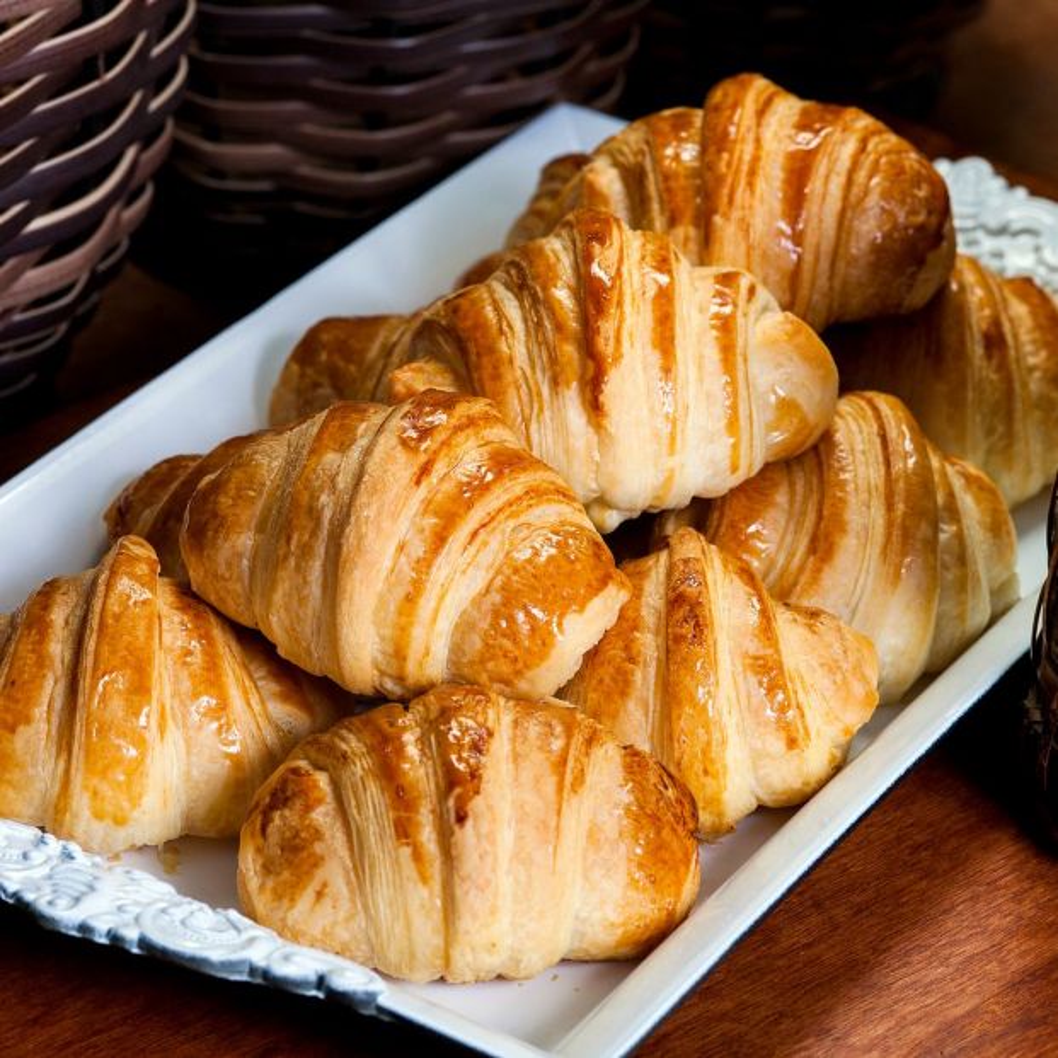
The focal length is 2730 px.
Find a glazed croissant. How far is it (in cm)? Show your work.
Location: (605, 365)
Endpoints: (304, 339), (835, 391)
Size in pixels = √((835 - 304)² + (391 - 339)²) = 534 px
True size ≈ 12.5 cm
Depth = focal length · true size / size in pixels = 2730 · 12.5 / 534 = 63.9 cm
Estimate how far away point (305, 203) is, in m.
0.814
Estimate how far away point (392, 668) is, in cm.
59.7
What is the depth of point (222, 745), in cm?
60.9
